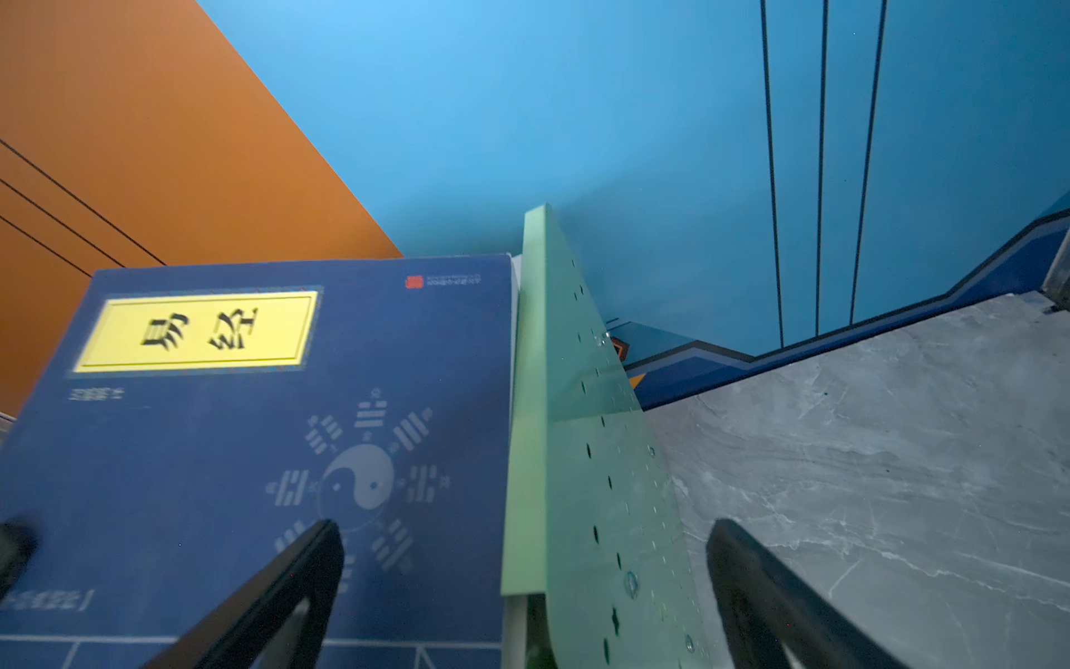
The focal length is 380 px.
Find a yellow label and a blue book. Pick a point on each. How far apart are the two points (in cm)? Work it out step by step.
Yellow label: pixel (251, 328), depth ≈ 15.7 cm
Blue book: pixel (251, 400), depth ≈ 14.1 cm
Gap in the image plane ≈ 2.8 cm
Depth gap = 15.7 − 14.1 = 1.6 cm
Total distance = √(gap in the image plane² + depth gap²) = √(2.8² + 1.6²) = 3.2 cm
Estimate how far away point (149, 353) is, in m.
0.153
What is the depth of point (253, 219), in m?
0.330
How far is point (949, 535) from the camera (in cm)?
30.8
